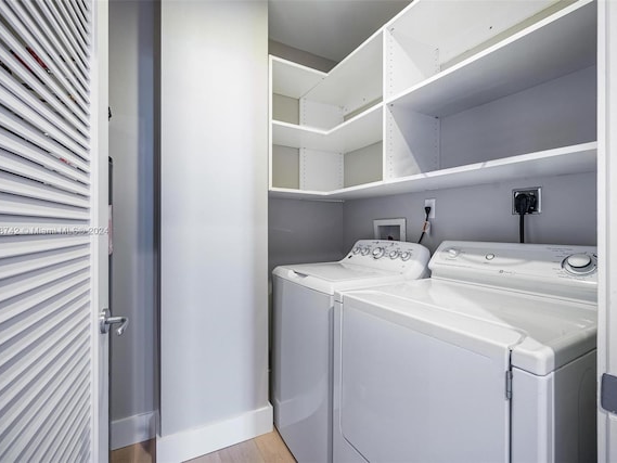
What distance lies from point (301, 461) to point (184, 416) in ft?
2.15

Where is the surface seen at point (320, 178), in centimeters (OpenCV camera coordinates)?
(10, -43, 236)

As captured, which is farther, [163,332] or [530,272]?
[163,332]

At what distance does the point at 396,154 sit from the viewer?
1.49m

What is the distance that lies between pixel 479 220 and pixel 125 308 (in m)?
2.02

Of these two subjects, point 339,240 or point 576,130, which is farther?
point 339,240

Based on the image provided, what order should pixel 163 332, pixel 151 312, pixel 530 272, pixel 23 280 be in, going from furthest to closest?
1. pixel 151 312
2. pixel 163 332
3. pixel 530 272
4. pixel 23 280

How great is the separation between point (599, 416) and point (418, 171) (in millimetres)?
1242

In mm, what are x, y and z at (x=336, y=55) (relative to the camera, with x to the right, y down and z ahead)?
(234, -1431, 2391)

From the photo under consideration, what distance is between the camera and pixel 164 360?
1.54 metres

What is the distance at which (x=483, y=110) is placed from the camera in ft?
4.77

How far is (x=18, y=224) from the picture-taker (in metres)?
0.47

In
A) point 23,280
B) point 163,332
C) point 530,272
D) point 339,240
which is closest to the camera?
point 23,280

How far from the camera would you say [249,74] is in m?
1.73

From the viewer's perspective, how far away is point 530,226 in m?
1.27

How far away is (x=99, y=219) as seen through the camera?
82cm

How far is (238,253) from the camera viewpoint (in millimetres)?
1708

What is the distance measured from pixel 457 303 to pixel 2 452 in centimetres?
109

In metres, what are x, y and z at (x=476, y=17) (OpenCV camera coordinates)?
(0.79, -1.01, 1.36)

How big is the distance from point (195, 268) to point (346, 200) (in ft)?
4.25

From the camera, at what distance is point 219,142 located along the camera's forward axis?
166 cm

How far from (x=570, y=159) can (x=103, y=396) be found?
1591 mm

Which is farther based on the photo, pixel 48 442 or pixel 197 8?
pixel 197 8
